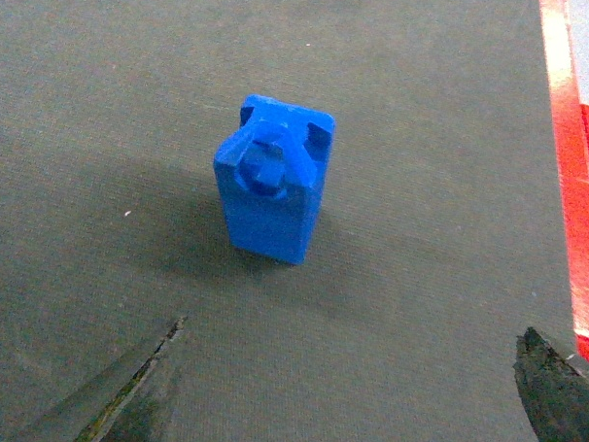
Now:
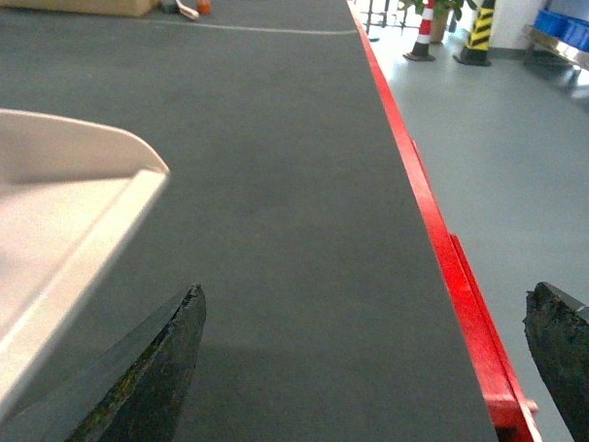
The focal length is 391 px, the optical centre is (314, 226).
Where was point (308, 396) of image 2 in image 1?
[329, 268]
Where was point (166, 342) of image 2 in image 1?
on the gripper
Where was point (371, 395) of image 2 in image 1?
[417, 289]
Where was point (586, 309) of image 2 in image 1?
on the gripper
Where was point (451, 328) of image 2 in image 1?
[552, 229]
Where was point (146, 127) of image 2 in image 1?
out of view
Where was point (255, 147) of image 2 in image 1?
out of view
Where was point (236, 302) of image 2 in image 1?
hidden
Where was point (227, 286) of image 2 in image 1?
hidden
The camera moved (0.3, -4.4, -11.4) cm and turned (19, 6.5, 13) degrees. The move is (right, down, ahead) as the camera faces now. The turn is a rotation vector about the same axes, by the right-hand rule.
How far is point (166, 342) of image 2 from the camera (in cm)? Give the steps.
Same point in image 1: it moves with the camera, so can't triangulate
Estimated depth ≈ 7.8 cm
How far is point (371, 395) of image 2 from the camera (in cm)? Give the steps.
Same point in image 1: (417, 289)
Lens distortion: small
With the camera's turn undone = (417, 289) rotated by (-19, -6.5, -13) degrees = (407, 407)
Shift in x = 407 - 371 = 36 px
Pixels from centre = 407 - 314 = 93 px
Depth = (focal length × move right - pixels from centre × move ahead) / shift = (391 × 0.3 - 93 × (-11.4)) / 36 = (117.3 - (-1060.2)) / 36 = 1177.5 / 36 = 32.7 cm
